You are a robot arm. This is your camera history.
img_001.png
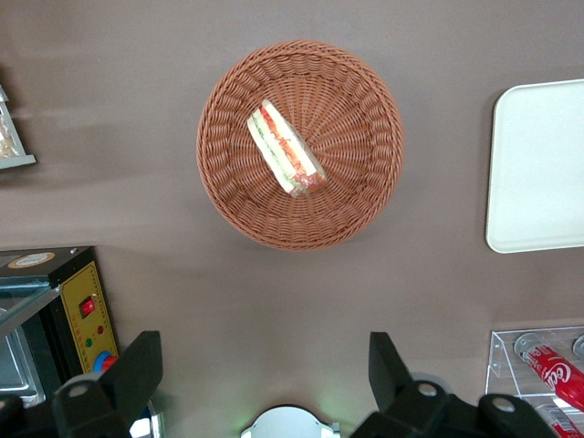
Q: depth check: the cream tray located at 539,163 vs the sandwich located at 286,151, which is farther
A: The cream tray.
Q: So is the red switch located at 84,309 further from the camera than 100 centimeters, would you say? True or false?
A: False.
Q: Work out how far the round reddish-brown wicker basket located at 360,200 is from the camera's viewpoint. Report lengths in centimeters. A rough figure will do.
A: 55 centimeters.
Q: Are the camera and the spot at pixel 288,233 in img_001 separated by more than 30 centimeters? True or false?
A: True.
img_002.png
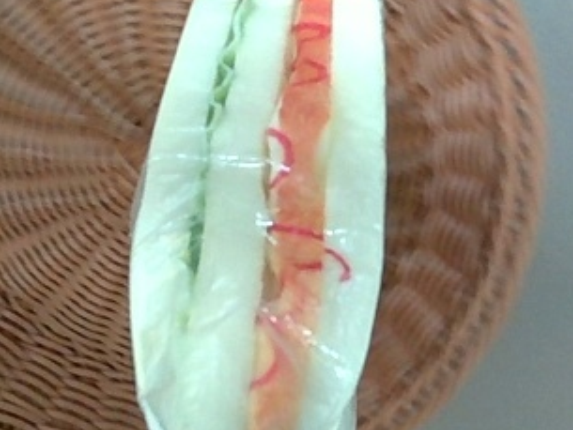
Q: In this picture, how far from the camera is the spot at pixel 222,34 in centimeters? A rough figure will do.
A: 18 centimeters.
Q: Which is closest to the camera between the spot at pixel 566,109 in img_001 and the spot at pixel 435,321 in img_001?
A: The spot at pixel 566,109 in img_001.
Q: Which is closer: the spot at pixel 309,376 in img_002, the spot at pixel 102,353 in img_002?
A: The spot at pixel 309,376 in img_002.
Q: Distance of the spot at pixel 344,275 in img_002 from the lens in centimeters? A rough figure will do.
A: 15 centimeters.
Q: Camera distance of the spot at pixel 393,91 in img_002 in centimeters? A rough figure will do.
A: 30 centimeters.
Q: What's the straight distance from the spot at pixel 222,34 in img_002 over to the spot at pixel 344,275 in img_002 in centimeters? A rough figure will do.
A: 7 centimeters.
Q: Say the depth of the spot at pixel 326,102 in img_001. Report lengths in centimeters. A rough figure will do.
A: 52 centimeters.
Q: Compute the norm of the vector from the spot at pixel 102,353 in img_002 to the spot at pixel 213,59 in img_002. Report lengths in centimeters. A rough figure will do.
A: 21 centimeters.
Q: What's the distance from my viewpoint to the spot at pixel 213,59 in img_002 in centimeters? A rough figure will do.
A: 18 centimeters.
